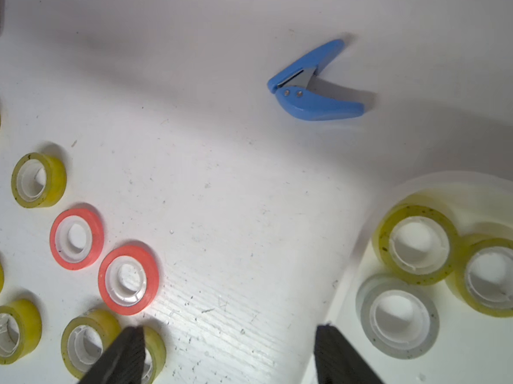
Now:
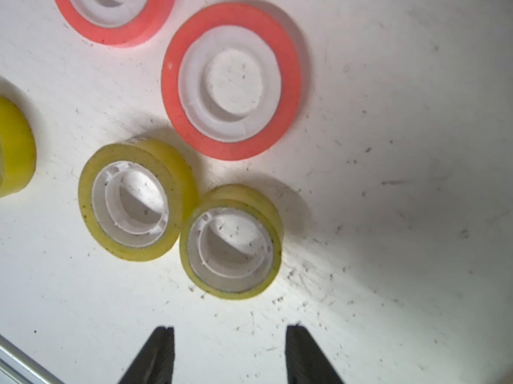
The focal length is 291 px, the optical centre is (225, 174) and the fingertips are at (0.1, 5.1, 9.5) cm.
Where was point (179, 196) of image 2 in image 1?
[107, 338]
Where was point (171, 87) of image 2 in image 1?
[102, 284]
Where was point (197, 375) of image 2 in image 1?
out of view
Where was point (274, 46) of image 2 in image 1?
[141, 260]
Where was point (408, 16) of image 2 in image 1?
[191, 239]
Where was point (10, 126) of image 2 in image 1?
[29, 315]
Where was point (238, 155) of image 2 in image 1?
[134, 311]
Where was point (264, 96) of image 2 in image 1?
[141, 282]
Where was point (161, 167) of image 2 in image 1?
[98, 325]
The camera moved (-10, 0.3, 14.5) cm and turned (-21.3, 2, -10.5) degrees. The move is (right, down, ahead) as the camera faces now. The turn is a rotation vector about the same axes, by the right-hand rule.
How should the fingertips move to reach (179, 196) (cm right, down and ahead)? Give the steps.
In image 1: (107, 338)
Lens distortion: small
Without the rotation = (107, 338) rotated by (21.3, -2, 10.5) degrees = (93, 196)
Shift in x = 93 - 179 = -86 px
Pixels from centre = 93 - 225 = -132 px
Depth = (focal length * move right - pixels from centre * move ahead) / shift = (291 * (-10) - (-132) * 14.5) / (-86) = (-2910 - (-1914)) / (-86) = -996 / (-86) = 11.6 cm
Right of the camera = (x - centre x) * depth / focal length = (179 - 225) * 11.6 / 291 = -1.8 cm
Down from the camera = (y - centre y) * depth / focal length = (196 - 174) * 11.6 / 291 = 0.9 cm
From the fingertips = (right, down, depth) - fingertips = (-1.8, 0.9, 11.6) - (0.1, 5.1, 9.5) = (-1.9, -4.2, 2.1) cm
Between the fingers? no
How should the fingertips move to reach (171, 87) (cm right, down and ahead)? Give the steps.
In image 1: (102, 284)
Lens distortion: small
Without the rotation = (102, 284) rotated by (21.3, -2, 10.5) degrees = (89, 149)
Shift in x = 89 - 171 = -82 px
Pixels from centre = 89 - 225 = -136 px
Depth = (focal length * move right - pixels from centre * move ahead) / shift = (291 * (-10) - (-136) * 14.5) / (-82) = (-2910 - (-1972)) / (-82) = -938 / (-82) = 11.4 cm
Right of the camera ~ -2.1 cm
Down from the camera ~ -3.2 cm
From the fingertips = (right, down, depth) - fingertips = (-2.1, -3.2, 11.4) - (0.1, 5.1, 9.5) = (-2.2, -8.3, 1.9) cm
Between the fingers? no
